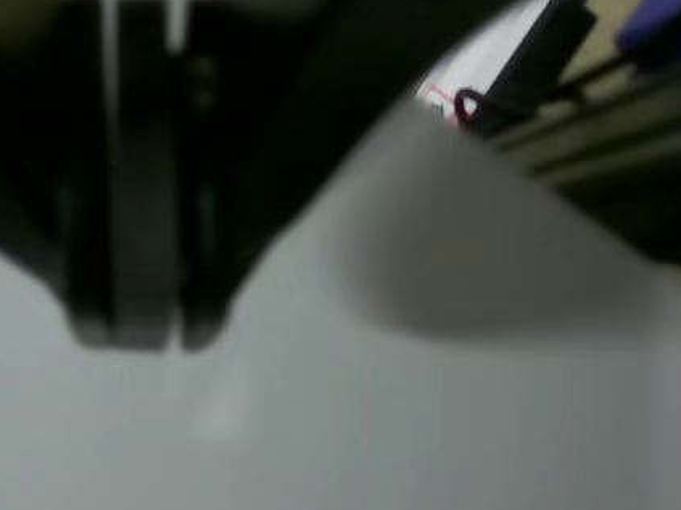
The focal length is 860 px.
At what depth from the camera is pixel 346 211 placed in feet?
0.549

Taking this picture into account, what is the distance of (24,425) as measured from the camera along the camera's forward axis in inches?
5.80

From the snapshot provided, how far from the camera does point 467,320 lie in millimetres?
174

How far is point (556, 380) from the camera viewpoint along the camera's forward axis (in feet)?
0.587

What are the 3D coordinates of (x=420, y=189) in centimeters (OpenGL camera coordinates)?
(1.5, 1.3, -17.2)

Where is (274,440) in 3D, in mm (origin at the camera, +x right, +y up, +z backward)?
(-12, -34, -162)

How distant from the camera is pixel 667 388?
0.186m

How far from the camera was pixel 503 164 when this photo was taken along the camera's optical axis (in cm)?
17.7

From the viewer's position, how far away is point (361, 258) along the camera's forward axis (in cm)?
16.8

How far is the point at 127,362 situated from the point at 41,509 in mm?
30

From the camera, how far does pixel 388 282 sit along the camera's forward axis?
0.170 meters

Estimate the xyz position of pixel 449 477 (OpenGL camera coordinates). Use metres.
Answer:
(0.019, -0.041, -0.172)

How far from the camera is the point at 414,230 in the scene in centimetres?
17.1

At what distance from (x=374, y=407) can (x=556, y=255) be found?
0.046 metres
